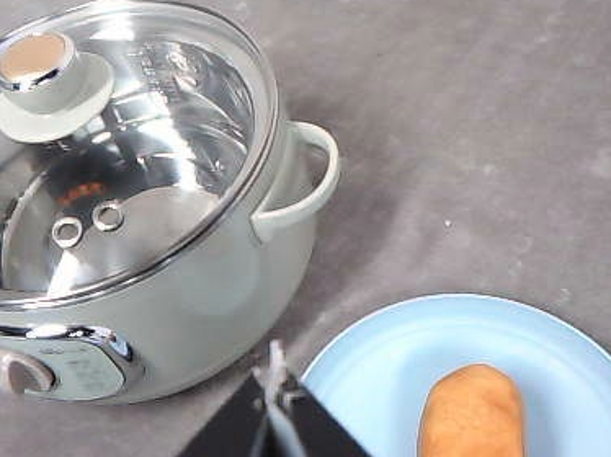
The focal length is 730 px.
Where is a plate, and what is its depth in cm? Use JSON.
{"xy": [595, 449], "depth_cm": 39.5}
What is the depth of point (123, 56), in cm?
50.3
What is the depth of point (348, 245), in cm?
51.2
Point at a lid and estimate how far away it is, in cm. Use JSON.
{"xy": [156, 103], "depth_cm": 52.5}
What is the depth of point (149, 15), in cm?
48.6
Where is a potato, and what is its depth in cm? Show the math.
Pixel: (472, 425)
Opposite edges: (418, 446), (522, 451)
Span in the image = √((522 - 418)² + (451 - 446)²) = 104 px
Real span ≈ 4.9 cm
Distance from the camera = focal length × real span / span in the image = 730 × 4.9 / 104 = 34.4 cm
